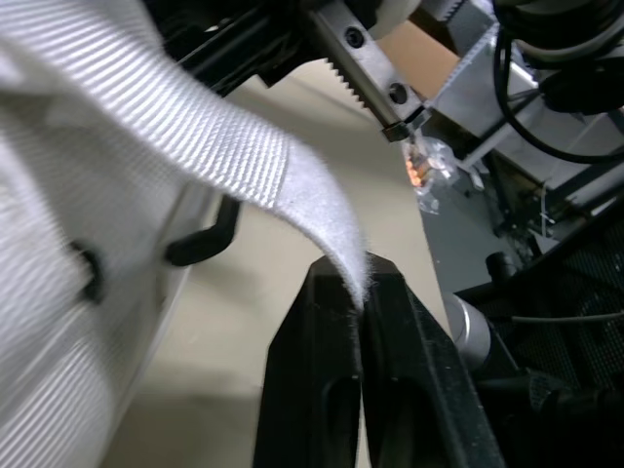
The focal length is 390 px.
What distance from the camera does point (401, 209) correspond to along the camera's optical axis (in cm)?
22.1

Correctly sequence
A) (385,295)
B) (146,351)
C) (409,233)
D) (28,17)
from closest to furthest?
1. (28,17)
2. (385,295)
3. (146,351)
4. (409,233)

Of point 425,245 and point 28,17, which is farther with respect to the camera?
point 425,245

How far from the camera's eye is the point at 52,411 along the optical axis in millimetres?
63

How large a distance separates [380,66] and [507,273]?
1.841 feet

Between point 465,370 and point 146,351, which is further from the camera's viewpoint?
point 146,351

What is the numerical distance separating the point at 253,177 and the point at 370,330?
1.26 inches

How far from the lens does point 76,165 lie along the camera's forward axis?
0.063m

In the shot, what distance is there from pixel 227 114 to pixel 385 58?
0.063 m

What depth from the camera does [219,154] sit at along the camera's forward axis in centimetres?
5.9

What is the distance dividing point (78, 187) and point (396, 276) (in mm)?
59

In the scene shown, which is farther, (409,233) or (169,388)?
(409,233)

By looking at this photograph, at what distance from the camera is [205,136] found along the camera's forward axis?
5.9cm

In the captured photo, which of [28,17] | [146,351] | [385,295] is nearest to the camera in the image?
[28,17]

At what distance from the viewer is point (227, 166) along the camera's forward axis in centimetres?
5.9

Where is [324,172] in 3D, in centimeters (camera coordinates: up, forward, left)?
(1.1, 7.0, -0.2)

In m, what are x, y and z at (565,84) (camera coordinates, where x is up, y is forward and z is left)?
(0.093, 0.236, -0.155)

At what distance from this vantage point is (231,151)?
2.36 inches

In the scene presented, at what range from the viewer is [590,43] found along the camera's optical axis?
0.653 feet

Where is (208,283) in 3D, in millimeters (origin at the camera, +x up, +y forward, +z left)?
(-16, 128, 36)

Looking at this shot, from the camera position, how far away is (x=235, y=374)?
0.380 ft

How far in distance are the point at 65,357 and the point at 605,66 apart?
0.280 meters
